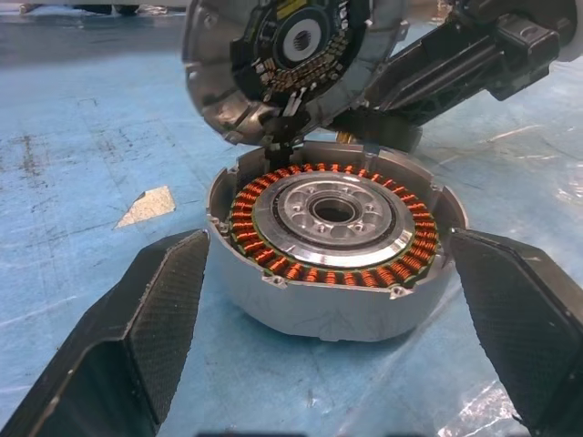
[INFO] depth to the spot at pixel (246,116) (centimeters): 14
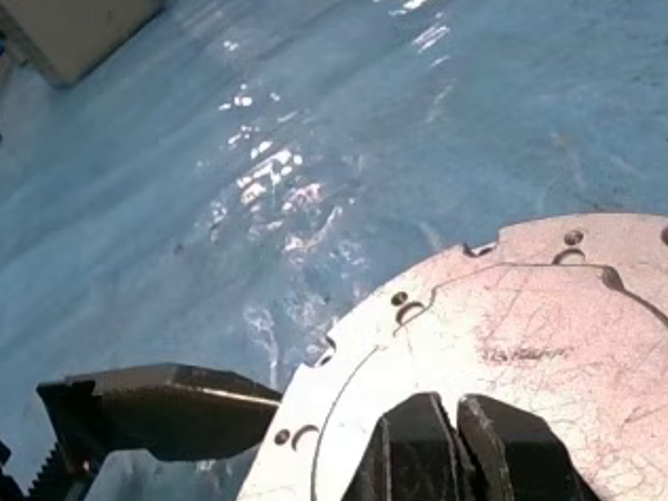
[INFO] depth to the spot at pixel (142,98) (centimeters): 58
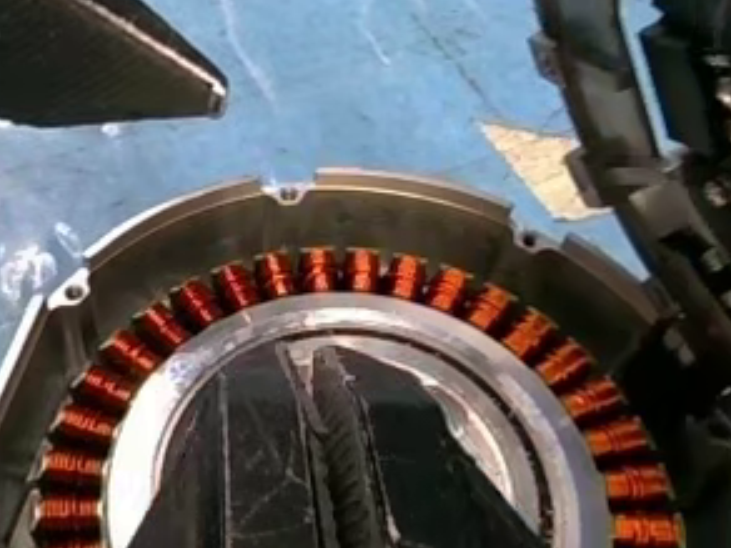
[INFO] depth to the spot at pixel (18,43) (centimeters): 13
